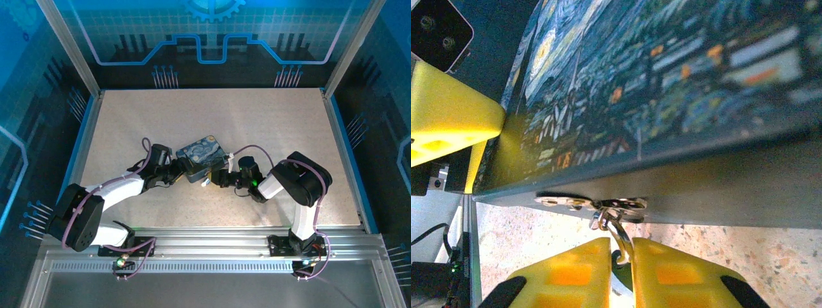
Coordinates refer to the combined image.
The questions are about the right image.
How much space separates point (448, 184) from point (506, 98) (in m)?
0.086

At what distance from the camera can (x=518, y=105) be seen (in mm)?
108

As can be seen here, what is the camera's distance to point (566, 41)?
81 millimetres

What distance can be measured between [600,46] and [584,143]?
0.080 ft

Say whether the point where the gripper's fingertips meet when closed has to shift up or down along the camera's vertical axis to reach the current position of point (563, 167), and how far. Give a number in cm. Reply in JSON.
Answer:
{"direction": "up", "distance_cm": 3.2}

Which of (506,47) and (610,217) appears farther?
(506,47)

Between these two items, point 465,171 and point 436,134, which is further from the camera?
point 465,171

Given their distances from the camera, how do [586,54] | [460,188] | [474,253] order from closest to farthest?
[586,54], [460,188], [474,253]

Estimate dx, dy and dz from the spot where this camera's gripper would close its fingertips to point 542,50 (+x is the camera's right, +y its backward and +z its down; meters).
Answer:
(-0.032, -0.011, -0.079)

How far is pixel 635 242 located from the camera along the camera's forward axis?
8.5cm

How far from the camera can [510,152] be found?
0.092 metres

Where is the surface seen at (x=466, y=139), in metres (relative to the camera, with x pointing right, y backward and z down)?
(-0.068, -0.112, -0.008)

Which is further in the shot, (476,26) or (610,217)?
(476,26)

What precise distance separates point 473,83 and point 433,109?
0.564 m

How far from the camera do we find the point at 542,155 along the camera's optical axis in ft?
0.210

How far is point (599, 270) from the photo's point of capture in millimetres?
67

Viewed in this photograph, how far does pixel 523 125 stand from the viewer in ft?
0.295

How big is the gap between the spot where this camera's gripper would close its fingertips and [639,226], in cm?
4.1

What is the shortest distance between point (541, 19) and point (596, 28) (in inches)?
3.63

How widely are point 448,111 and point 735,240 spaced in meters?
0.125

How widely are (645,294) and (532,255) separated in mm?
191

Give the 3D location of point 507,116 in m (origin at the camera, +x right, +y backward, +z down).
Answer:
(-0.053, -0.121, -0.020)

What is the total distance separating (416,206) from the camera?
587 millimetres

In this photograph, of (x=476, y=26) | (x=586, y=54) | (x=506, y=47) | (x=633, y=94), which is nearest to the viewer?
(x=633, y=94)

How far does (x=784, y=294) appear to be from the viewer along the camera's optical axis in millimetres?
77

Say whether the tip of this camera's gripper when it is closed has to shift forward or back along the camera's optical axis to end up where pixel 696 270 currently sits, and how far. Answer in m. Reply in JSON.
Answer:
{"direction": "back", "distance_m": 0.026}

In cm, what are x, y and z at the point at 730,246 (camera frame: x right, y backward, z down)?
(4.2, -9.4, 3.4)
